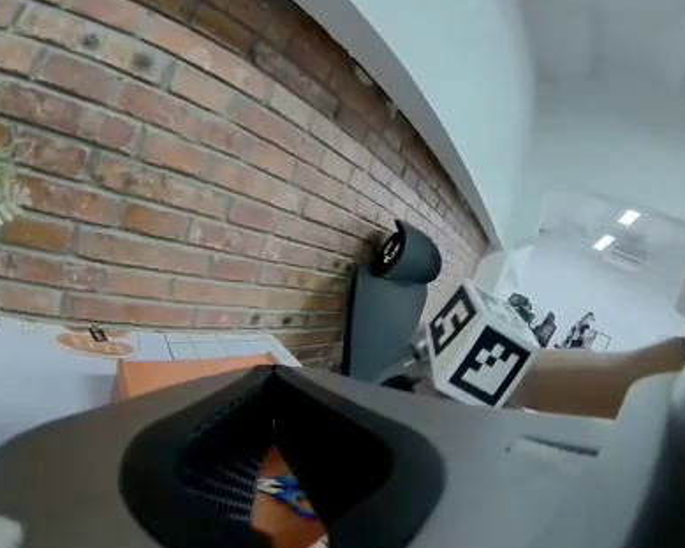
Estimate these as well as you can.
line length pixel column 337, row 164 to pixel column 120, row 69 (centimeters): 49.2
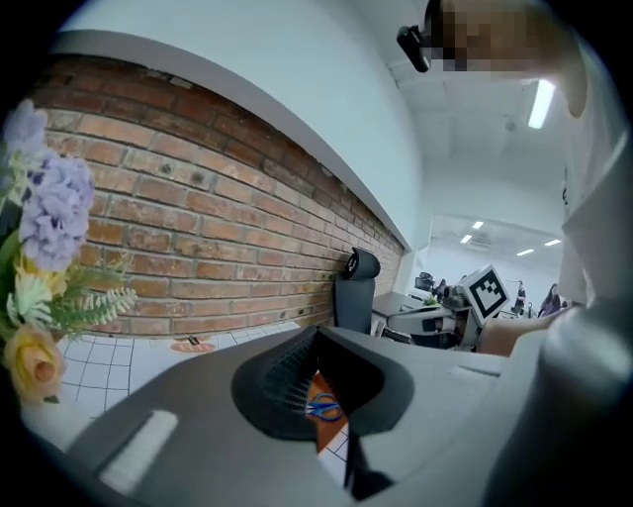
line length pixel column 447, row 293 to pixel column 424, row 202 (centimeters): 252.0
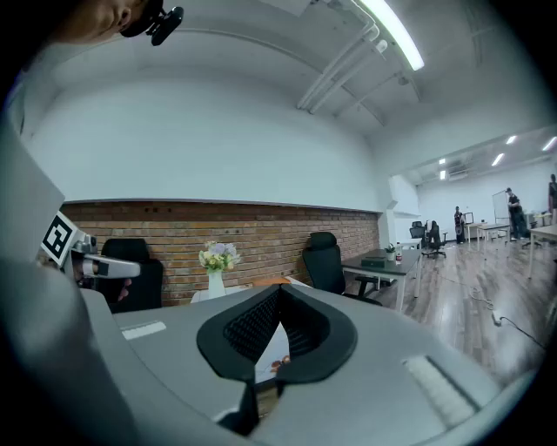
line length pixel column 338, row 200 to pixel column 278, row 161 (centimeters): 83.3
